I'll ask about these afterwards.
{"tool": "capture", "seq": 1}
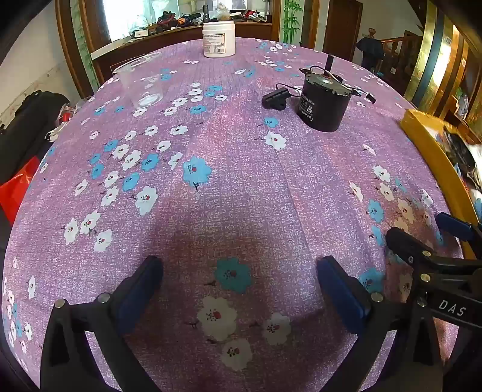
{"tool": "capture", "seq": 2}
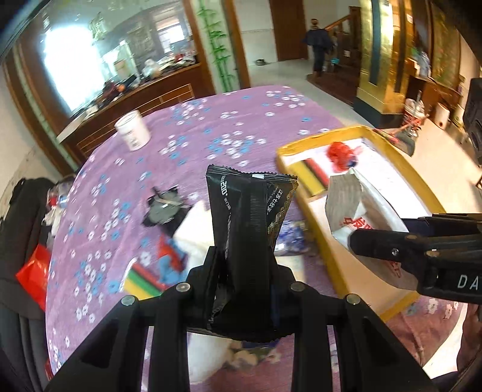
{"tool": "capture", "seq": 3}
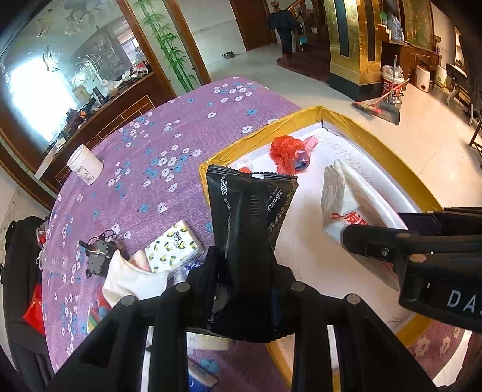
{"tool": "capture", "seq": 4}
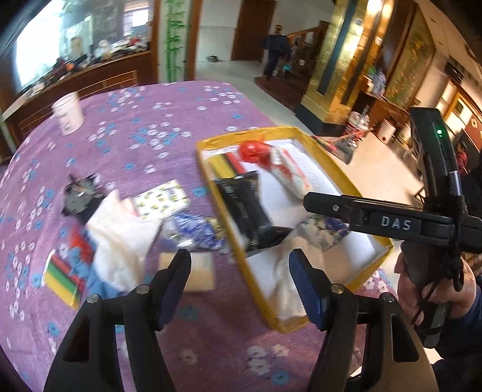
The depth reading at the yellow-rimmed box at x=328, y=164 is 33.2cm.
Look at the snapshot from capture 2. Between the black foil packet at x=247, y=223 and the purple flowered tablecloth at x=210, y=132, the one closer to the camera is the black foil packet.
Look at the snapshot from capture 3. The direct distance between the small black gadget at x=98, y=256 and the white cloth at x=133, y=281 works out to 7.6cm.
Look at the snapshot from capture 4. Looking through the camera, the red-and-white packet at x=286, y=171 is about 30.4cm away.
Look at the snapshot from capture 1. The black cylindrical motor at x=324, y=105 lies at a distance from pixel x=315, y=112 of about 1.4cm.
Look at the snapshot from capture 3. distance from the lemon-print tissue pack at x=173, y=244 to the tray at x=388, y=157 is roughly 30.2cm
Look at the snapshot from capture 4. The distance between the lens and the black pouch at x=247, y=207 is 23.9cm.
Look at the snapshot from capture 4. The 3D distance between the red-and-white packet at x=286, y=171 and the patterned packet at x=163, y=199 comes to 20.2cm.
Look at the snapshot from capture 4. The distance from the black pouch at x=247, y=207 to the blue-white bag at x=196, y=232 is 7.2cm.
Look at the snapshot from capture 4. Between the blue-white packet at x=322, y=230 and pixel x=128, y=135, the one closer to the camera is the blue-white packet at x=322, y=230.
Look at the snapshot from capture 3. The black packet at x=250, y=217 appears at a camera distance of 10.4cm.
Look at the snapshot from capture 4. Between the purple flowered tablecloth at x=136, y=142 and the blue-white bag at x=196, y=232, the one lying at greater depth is the purple flowered tablecloth.
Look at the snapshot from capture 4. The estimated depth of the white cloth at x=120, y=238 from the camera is 19.8cm.
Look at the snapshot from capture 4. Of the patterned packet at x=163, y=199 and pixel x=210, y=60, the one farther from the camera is pixel x=210, y=60.
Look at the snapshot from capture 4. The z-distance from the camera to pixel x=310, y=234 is 24.3cm.
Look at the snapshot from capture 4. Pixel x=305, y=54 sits 240.3cm from the camera.
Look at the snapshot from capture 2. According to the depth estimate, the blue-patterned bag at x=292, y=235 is 23.1cm from the camera.
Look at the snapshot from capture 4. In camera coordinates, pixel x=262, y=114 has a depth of 49.3cm.
